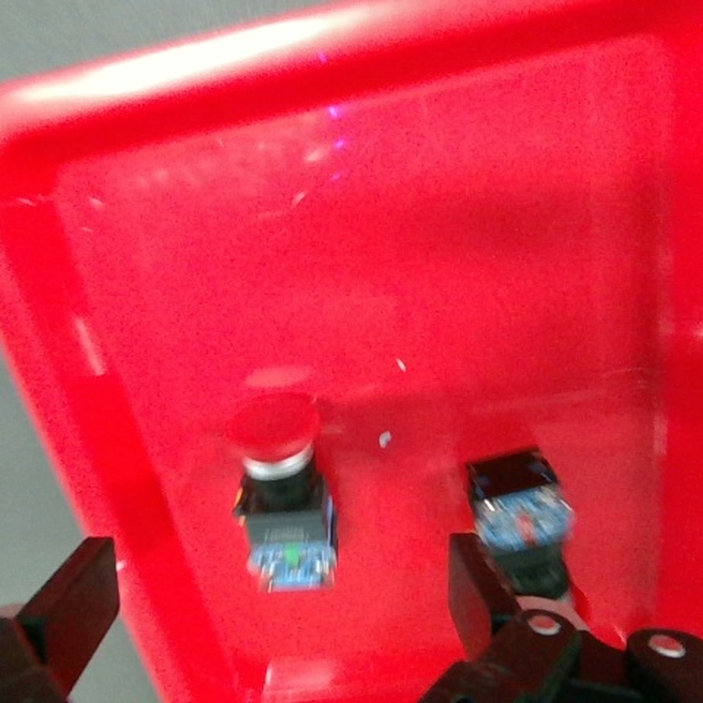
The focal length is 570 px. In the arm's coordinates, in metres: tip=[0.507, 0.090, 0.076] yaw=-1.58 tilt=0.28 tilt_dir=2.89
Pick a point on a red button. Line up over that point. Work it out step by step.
Red button: at (276, 425)
Spot straight below the gripper: (303, 467)
Error right in the image ≈ -0.013 m
Error up in the image ≈ 0.005 m
Image right, in the arm's axes = (cos(yaw), sin(yaw)) = (cos(-1.58), sin(-1.58)) = (-0.009, -1.000)
Image up, in the arm's axes = (-sin(yaw), cos(yaw)) = (1.000, -0.009)
Move = error right * image right + error up * image up = -0.013 * (-0.009, -1.000) + 0.005 * (1.000, -0.009) = (0.005, 0.013) m
Target = tip + move = (0.507, 0.090) + (0.005, 0.013) = (0.512, 0.103) m
Distance to move = sqrt(0.005^2 + 0.013^2) = 0.014 m
Lined up already (within 0.02 m)? 0.014 < 0.02, so yes
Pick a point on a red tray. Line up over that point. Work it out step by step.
Red tray: at (484, 226)
Spot straight below the gripper: (303, 467)
Error right in the image ≈ 0.067 m
Error up in the image ≈ 0.087 m
Image right, in the arm's axes = (cos(yaw), sin(yaw)) = (cos(-1.58), sin(-1.58)) = (-0.009, -1.000)
Image up, in the arm's axes = (-sin(yaw), cos(yaw)) = (1.000, -0.009)
Move = error right * image right + error up * image up = 0.067 * (-0.009, -1.000) + 0.087 * (1.000, -0.009) = (0.086, -0.068) m
Target = tip + move = (0.507, 0.090) + (0.086, -0.068) = (0.593, 0.022) m
Distance to move = sqrt(0.086^2 + (-0.068)^2) = 0.110 m
Lined up already (within 0.02 m)? 0.110 >= 0.02, so no
